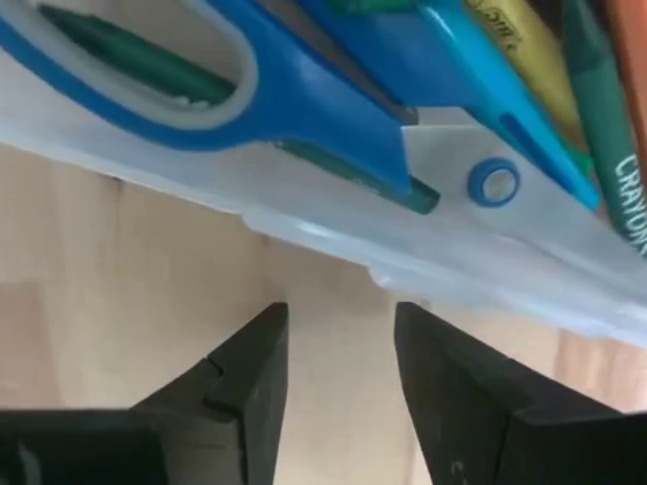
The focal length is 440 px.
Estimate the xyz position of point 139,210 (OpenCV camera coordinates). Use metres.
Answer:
(-0.042, -0.007, 0.096)

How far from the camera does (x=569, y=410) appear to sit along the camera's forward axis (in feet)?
0.195

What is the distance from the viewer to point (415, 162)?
9.5 cm

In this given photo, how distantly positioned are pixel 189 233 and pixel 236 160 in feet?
0.072

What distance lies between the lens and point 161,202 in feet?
0.318

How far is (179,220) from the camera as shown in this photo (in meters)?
0.099

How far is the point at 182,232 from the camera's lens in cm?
10.0

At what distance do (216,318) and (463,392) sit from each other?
61 mm

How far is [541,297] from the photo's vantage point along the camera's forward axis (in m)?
0.115

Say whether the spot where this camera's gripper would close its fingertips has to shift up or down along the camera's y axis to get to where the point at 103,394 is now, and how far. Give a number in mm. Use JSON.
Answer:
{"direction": "down", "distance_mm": 19}

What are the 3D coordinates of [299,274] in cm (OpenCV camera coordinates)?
(-0.6, 0.8, 11.0)

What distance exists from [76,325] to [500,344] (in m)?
0.115

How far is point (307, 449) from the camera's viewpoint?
0.408 feet

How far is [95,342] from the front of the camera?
0.102m

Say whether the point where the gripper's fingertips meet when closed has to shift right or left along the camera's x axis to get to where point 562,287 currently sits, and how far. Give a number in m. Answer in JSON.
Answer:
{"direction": "right", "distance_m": 0.057}

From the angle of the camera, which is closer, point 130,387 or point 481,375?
point 481,375

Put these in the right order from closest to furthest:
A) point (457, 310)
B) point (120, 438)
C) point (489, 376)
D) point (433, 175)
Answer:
1. point (120, 438)
2. point (489, 376)
3. point (433, 175)
4. point (457, 310)

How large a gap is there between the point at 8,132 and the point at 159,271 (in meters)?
0.042

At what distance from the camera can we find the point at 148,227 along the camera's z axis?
98mm

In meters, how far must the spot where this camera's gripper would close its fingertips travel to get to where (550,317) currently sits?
0.060

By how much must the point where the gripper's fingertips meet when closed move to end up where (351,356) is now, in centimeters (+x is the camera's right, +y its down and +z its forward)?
(0.3, 1.2, 1.0)

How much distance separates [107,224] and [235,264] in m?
0.030

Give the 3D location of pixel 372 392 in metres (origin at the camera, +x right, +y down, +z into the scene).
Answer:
(0.014, 0.043, 0.125)

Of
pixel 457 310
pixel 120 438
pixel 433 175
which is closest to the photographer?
pixel 120 438

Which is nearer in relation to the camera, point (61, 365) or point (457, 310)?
point (61, 365)

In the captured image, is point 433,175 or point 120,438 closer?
point 120,438
